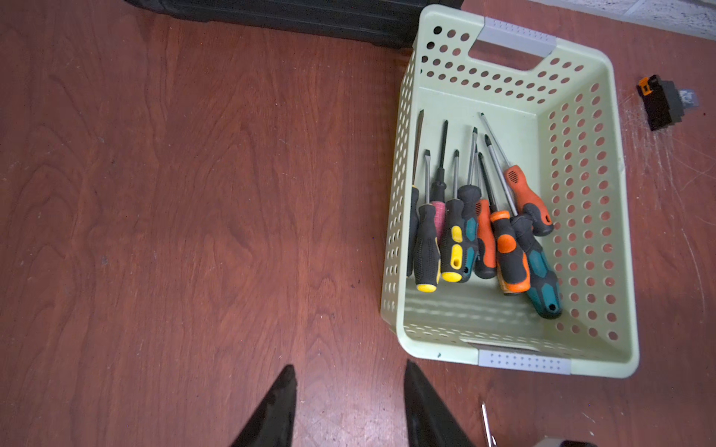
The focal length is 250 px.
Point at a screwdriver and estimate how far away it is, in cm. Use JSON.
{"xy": [426, 252], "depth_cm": 23.7}
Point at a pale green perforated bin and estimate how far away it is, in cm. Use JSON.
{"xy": [548, 107], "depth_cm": 32.5}
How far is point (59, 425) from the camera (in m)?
0.210
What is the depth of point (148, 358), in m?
0.228
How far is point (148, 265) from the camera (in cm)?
24.2
